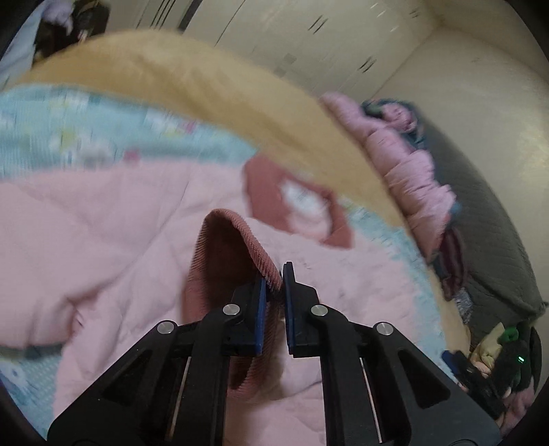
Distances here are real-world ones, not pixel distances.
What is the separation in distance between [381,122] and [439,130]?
891mm

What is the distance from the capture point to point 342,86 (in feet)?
7.145

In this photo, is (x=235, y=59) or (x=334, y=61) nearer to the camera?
(x=235, y=59)

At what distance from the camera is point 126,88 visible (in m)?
0.265

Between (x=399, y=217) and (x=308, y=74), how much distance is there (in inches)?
82.29

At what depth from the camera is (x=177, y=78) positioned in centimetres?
38.9

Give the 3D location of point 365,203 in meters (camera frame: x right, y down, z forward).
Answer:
(0.275, -0.044, 0.595)

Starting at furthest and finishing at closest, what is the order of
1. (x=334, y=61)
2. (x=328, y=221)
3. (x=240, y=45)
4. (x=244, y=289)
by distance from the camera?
1. (x=334, y=61)
2. (x=240, y=45)
3. (x=328, y=221)
4. (x=244, y=289)

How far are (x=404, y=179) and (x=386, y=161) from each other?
0.170m

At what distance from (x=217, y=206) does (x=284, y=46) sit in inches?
94.27

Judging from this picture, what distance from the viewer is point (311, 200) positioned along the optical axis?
36.3 centimetres

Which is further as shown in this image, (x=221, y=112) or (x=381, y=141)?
(x=381, y=141)

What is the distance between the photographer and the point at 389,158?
96.9 centimetres

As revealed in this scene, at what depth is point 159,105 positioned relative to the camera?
29.8 centimetres

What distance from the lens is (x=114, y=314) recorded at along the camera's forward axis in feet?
0.334

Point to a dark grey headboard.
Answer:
(480, 219)

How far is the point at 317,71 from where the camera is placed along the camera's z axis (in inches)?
78.95

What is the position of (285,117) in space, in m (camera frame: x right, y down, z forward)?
(0.038, -0.326, 0.629)
